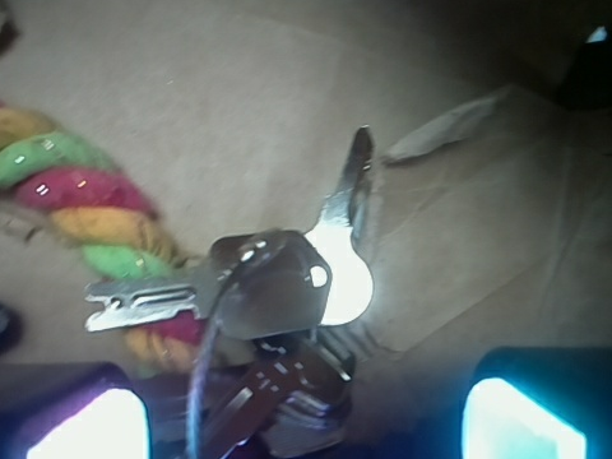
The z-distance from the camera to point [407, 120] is 0.11 m.
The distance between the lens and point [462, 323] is 0.11 m.
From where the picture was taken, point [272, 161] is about 0.10 m away.
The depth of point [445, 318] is 0.11 m.
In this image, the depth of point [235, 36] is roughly 0.10 m.
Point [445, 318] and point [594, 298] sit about 0.04 m from each other.
